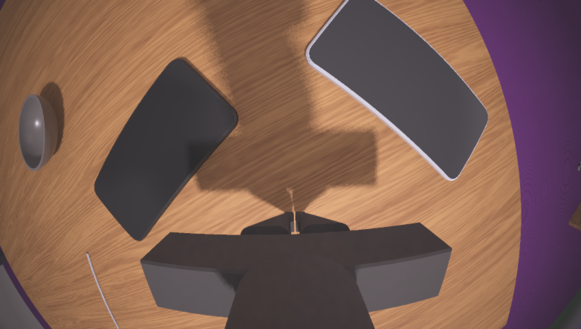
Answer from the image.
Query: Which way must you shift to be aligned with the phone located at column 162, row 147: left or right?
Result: Left for the phone located at column 162, row 147.
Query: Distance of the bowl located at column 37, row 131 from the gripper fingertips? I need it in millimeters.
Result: approx 315 mm
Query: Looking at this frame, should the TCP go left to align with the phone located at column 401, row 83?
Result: no
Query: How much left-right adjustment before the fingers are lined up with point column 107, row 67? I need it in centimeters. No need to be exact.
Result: I'd say 17 cm left.
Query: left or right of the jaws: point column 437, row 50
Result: From what I can see, right.
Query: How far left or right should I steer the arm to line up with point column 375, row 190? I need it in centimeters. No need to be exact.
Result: Just about 6 cm right.
